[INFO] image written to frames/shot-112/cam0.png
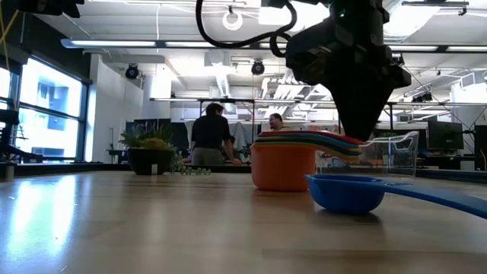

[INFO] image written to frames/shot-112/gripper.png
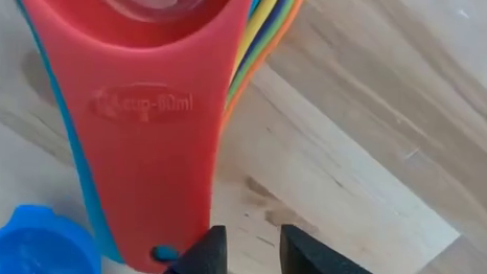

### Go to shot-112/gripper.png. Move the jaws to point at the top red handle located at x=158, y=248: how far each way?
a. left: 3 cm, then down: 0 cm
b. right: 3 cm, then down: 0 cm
a

